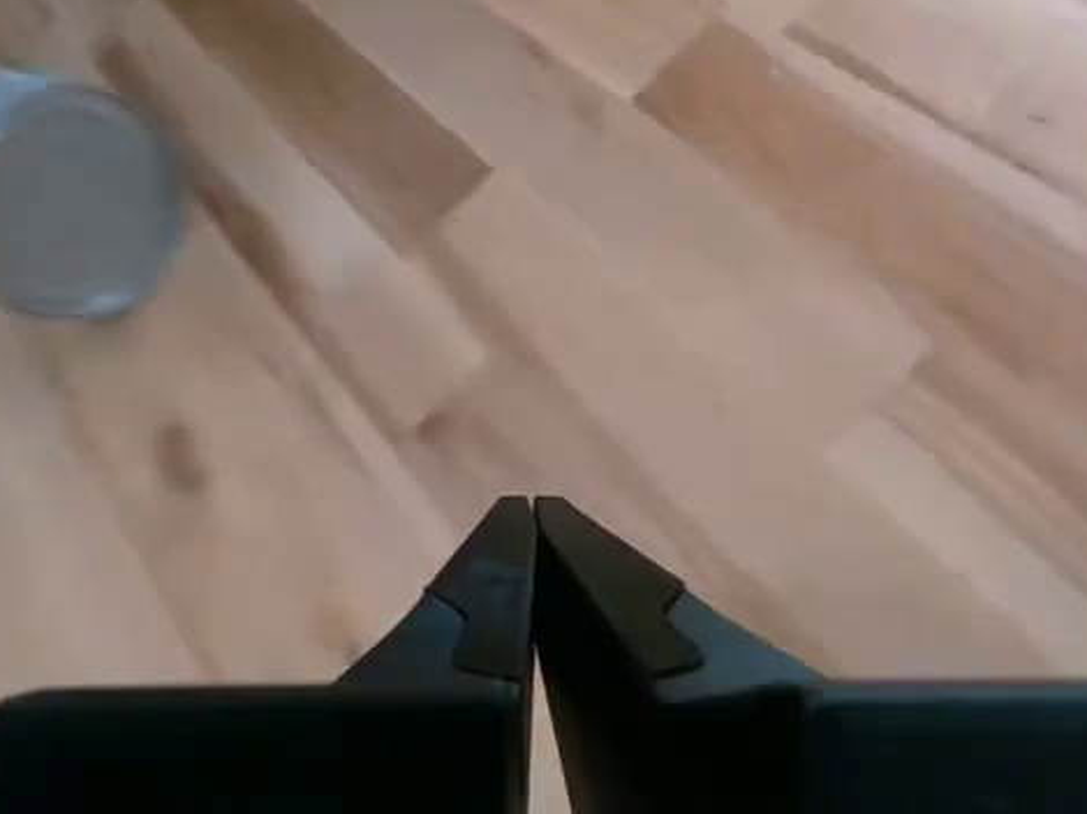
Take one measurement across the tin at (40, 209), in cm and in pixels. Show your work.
Actual span ≈ 8.4 cm
Edges: (8, 305), (82, 84)
Span in the image = √((82 - 8)² + (305 - 84)²) = 233 px
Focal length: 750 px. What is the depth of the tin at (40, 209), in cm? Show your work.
Depth = focal length × actual span / span in the image = 750 × 8.4 / 233 = 27.0 cm
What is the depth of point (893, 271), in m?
0.20
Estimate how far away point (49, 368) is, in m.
0.31
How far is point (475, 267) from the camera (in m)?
0.25
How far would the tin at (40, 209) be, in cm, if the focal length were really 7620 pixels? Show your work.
Depth = focal length × actual span / span in the image = 7620 × 8.4 / 233 = 274.7 cm
